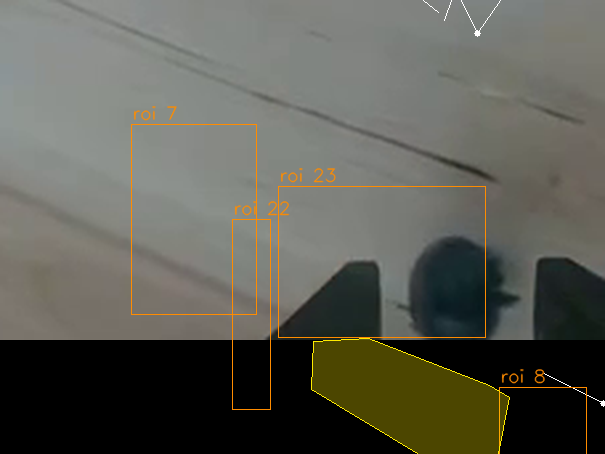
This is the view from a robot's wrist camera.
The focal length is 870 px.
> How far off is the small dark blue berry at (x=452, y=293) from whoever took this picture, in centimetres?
The photo places the small dark blue berry at (x=452, y=293) at a depth of 12.1 centimeters.
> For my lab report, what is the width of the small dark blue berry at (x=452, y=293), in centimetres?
The physical width of the small dark blue berry at (x=452, y=293) comes out to 1.4 centimeters.
